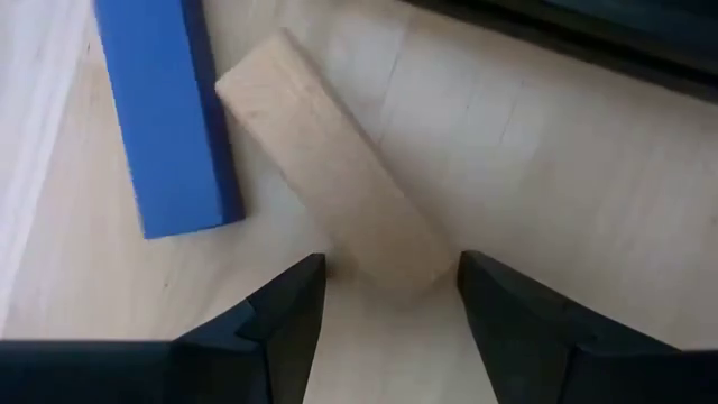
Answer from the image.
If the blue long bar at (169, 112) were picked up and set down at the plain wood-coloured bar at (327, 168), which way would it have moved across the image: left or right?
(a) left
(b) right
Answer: (b)
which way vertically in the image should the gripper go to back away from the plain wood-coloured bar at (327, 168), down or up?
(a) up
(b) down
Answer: (b)
